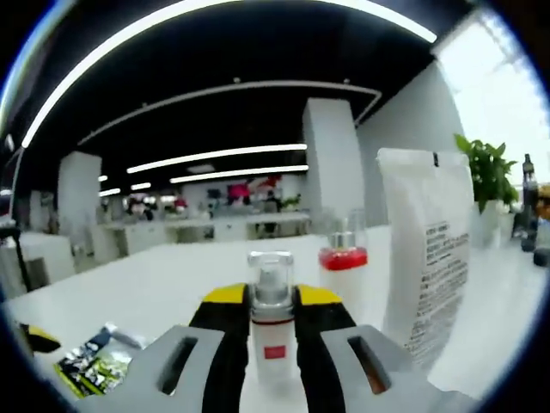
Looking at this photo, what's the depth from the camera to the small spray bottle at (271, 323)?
9.3 centimeters
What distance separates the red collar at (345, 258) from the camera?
12.6 centimeters
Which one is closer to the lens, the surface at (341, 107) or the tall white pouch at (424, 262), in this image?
the tall white pouch at (424, 262)
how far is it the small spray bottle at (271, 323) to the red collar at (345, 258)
7.1 centimeters
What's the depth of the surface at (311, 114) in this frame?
247.3 centimeters
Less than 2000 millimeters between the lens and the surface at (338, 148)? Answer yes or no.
no
